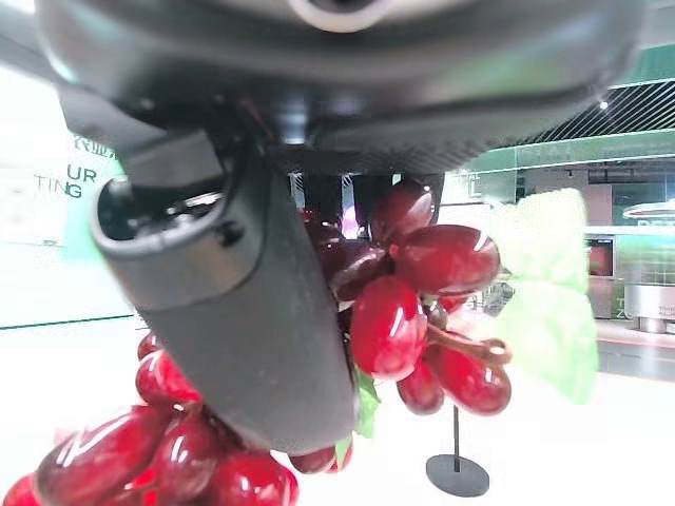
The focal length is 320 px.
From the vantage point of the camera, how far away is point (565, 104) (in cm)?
5.2

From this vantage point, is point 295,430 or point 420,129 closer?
point 420,129

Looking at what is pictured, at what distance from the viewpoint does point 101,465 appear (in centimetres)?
8.5

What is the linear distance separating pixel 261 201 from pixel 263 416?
50 mm

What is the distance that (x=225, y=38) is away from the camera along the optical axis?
0.133ft

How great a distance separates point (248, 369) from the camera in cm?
6.6

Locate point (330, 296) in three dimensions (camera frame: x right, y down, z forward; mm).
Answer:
(-1, 8, 78)

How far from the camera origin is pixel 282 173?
63 mm

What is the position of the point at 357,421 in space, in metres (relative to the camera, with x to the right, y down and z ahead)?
(0.006, 0.047, 0.094)

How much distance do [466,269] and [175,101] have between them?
69 millimetres

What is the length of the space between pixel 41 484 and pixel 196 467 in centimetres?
4.3

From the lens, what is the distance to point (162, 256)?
0.167 ft

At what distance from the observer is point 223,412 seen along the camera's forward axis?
7.2 cm

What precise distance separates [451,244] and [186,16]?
6.7cm

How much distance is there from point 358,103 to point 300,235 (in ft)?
0.09

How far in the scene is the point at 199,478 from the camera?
0.280 feet

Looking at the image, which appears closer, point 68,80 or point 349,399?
point 68,80

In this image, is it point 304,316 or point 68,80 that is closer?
point 68,80

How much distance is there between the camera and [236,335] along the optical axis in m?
0.06

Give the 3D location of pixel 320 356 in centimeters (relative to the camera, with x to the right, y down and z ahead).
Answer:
(-0.4, 2.2, 7.3)

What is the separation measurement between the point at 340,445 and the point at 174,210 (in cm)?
8.2
